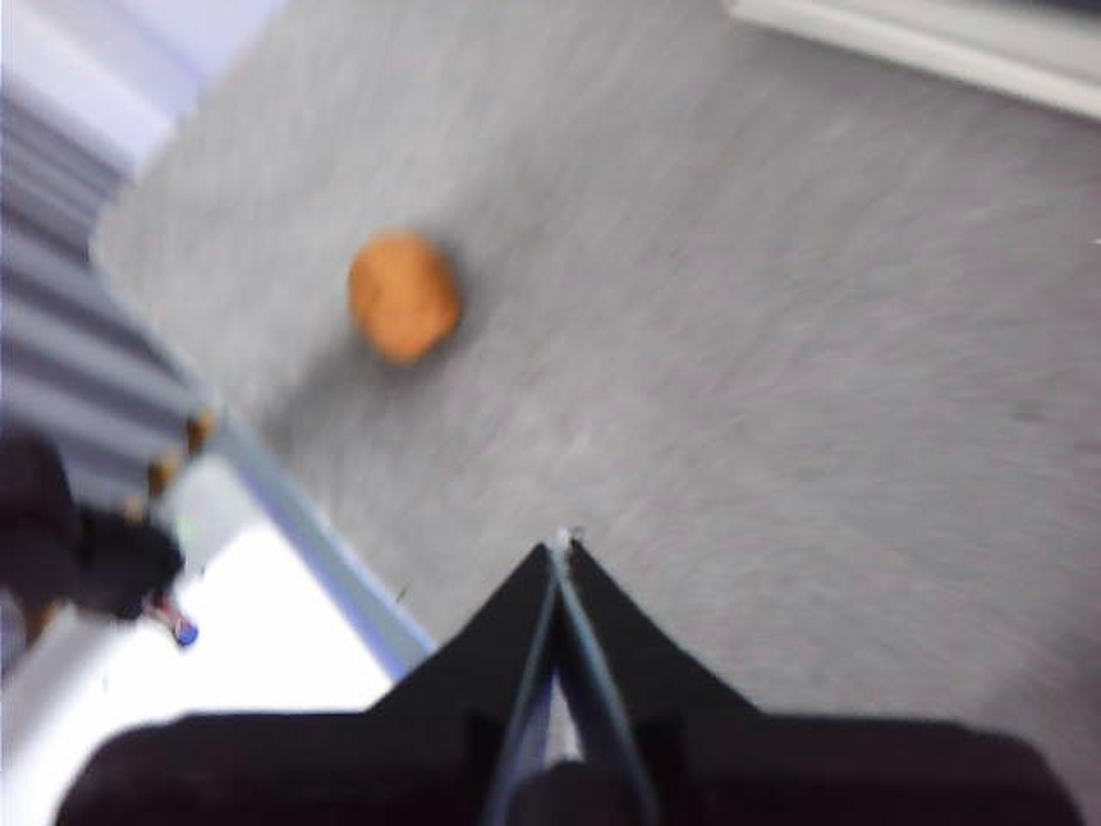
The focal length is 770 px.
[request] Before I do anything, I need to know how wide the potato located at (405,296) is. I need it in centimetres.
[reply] It measures about 7.3 centimetres.
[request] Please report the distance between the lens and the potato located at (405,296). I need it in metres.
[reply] I'd estimate 0.458 metres.
